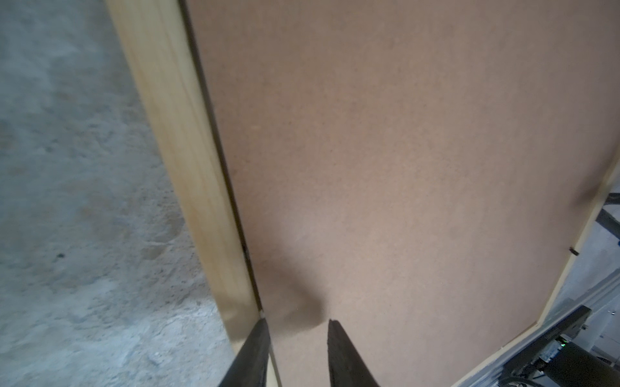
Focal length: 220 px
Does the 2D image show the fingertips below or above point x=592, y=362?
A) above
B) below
A)
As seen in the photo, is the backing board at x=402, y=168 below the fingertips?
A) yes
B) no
B)
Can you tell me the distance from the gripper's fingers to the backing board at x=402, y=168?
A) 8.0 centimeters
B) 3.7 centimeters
A)
